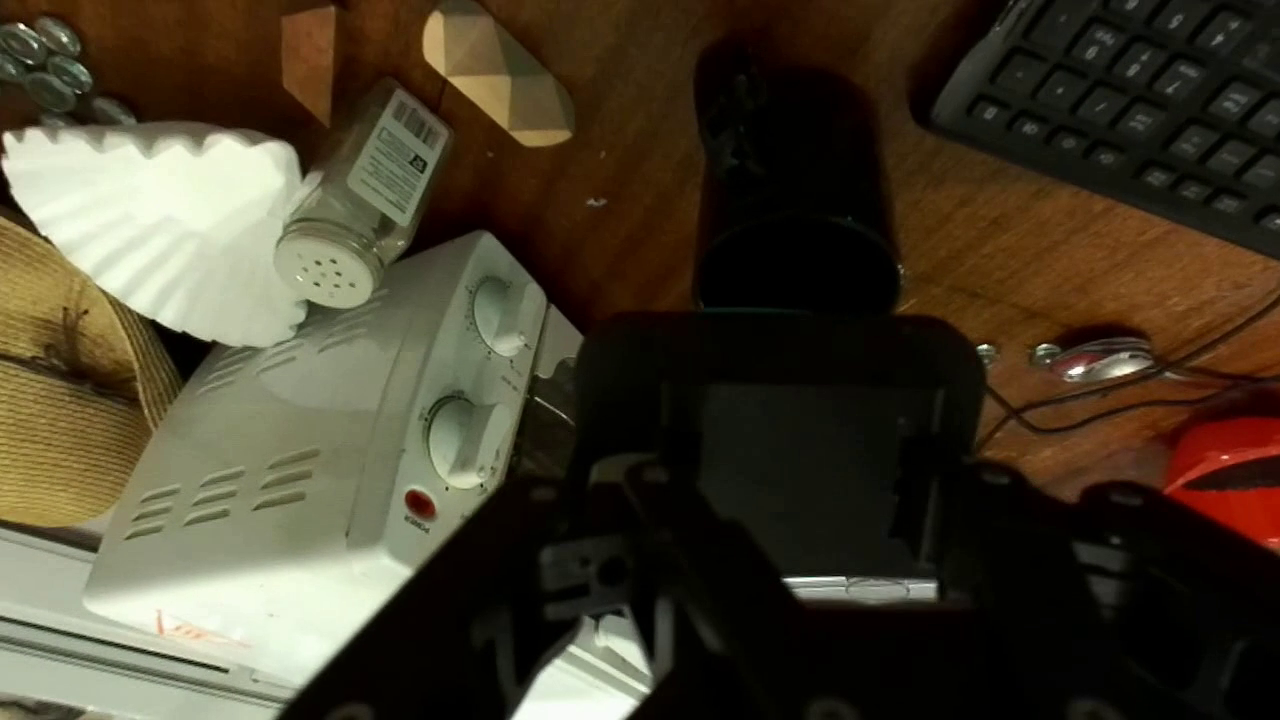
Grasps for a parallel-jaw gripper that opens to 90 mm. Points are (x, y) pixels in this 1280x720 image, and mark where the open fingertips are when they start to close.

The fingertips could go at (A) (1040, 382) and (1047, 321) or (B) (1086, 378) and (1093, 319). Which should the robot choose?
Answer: B

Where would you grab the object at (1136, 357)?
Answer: [[1034, 379], [1143, 314]]

